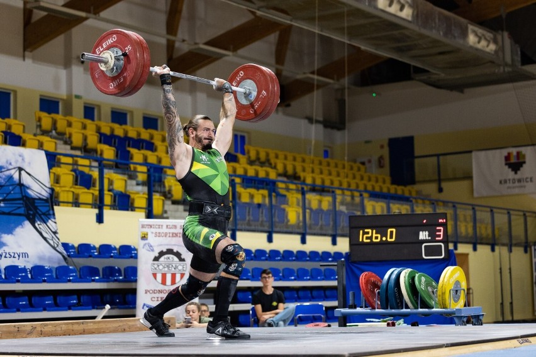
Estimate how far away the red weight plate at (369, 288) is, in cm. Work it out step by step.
Edge pixels: (373, 272), (370, 307)
Actual size ≈ 35.8 cm
Size in pixels = √((373 - 370)² + (307 - 272)²) = 35 px
Focal length ≈ 780 px
Depth = focal length · actual size / size in pixels = 780 · 35.8 / 35 = 797.8 cm
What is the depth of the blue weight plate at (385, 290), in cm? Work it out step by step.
Edge pixels: (390, 268), (382, 309)
Actual size ≈ 38.9 cm
Size in pixels = √((390 - 382)² + (309 - 268)²) = 42 px
Depth = focal length · actual size / size in pixels = 780 · 38.9 / 42 = 722.4 cm
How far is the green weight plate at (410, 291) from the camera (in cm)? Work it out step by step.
Edge pixels: (409, 268), (409, 308)
Actual size ≈ 37.4 cm
Size in pixels = 308 - 268 = 40 px
Depth = focal length · actual size / size in pixels = 780 · 37.4 / 40 = 729.3 cm
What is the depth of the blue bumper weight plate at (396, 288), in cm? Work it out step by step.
Edge pixels: (397, 269), (394, 309)
Actual size ≈ 37.6 cm
Size in pixels = √((397 - 394)² + (309 - 269)²) = 40 px
Depth = focal length · actual size / size in pixels = 780 · 37.6 / 40 = 733.2 cm
